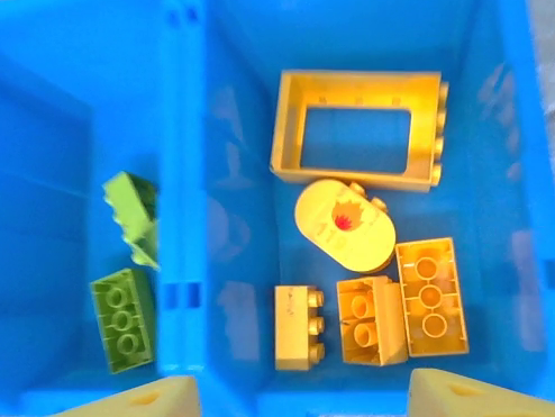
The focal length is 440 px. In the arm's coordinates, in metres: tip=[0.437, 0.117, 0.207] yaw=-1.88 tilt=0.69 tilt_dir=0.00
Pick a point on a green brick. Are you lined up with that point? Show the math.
Green brick: pixel (120, 293)
Going straight down, the gripper lands at: (372, 346)
Offset right in the image ≈ -0.169 m
Offset up in the image ≈ 0.034 m
Image right, in the arm's axes = (cos(yaw), sin(yaw)) = (cos(-1.88), sin(-1.88)) = (-0.304, -0.953)
Image up, in the arm's axes = (-sin(yaw), cos(yaw)) = (0.953, -0.304)
Move = offset right × image right + offset up × image up = -0.169 × (-0.304, -0.953) + 0.034 × (0.953, -0.304) = (0.084, 0.151) m
New position = tip + move = (0.437, 0.117) + (0.084, 0.151) = (0.521, 0.268) m
Length of the move = √(0.084² + 0.151²) = 0.173 m
Lined up (within 0.02 m)? 0.173 ≥ 0.02, so no
